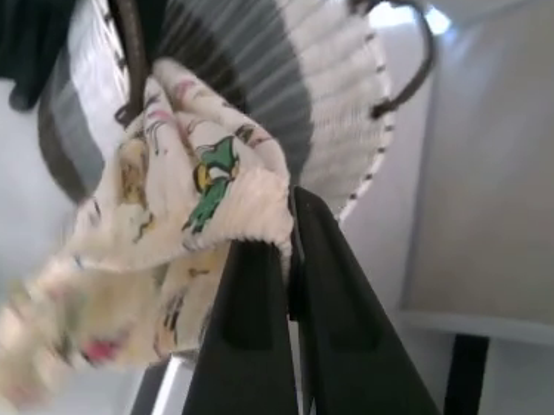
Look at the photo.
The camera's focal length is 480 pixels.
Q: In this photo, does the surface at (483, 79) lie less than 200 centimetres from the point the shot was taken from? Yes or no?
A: yes
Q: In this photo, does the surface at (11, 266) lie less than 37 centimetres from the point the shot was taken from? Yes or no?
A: no
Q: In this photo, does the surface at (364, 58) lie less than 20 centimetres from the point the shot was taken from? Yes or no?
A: no
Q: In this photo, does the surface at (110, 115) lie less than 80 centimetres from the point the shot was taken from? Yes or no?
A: yes
